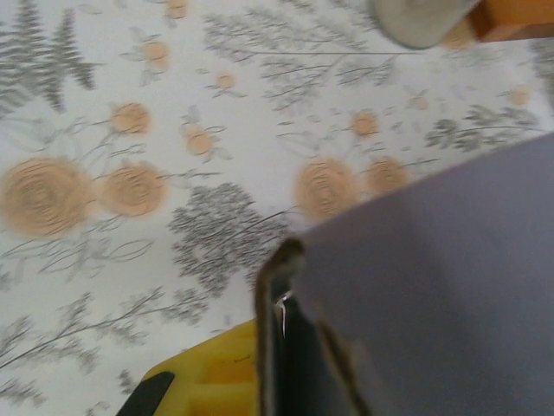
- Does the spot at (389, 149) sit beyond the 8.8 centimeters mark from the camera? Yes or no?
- Yes
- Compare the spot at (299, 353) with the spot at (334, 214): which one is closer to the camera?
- The spot at (299, 353)
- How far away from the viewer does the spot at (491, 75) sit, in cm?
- Around 25.3 centimeters
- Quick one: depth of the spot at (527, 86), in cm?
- Around 26.1 centimeters
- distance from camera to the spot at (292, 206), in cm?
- Around 19.3 centimeters
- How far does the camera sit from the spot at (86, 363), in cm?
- Around 15.3 centimeters
